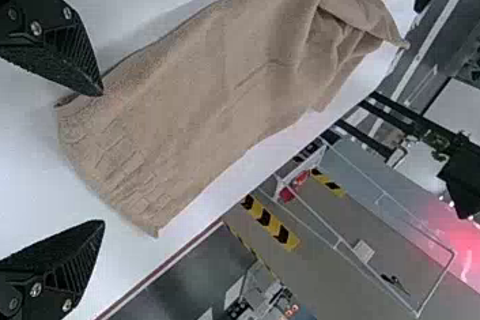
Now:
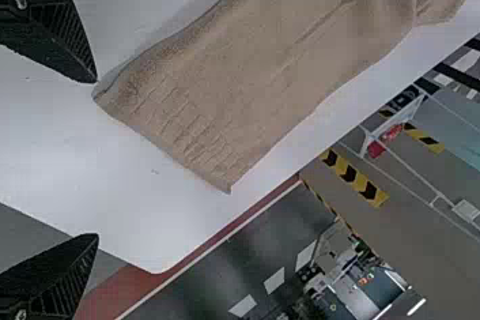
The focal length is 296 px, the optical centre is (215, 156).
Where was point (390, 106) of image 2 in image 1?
[302, 154]
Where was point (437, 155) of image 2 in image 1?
[339, 199]
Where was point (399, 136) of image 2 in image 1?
[307, 182]
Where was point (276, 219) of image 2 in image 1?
[200, 261]
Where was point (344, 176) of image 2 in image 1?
[260, 219]
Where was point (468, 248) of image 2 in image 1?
[365, 287]
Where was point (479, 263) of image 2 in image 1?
[374, 301]
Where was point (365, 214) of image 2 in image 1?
[280, 257]
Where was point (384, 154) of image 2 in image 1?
[293, 201]
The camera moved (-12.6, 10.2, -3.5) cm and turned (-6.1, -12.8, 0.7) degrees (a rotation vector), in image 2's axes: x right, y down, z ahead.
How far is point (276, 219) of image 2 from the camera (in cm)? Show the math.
Same point in image 1: (200, 261)
Lens distortion: small
With the camera's turn undone = (200, 261) rotated by (6.1, 12.8, -0.7) degrees = (267, 228)
Parallax in x = 267 − 276 = -9 px, too small to triangulate
Estimated depth ≈ 378.3 cm
